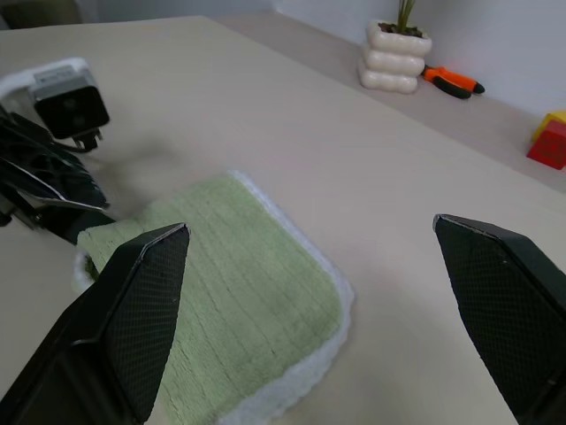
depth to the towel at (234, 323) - 203mm.
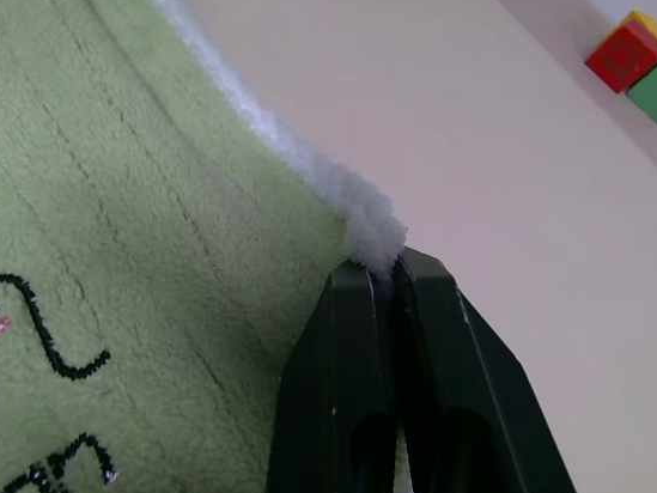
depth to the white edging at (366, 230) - 88mm.
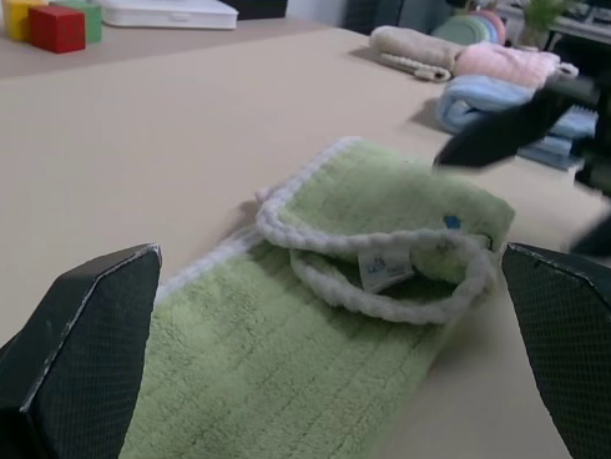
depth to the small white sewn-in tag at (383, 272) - 228mm.
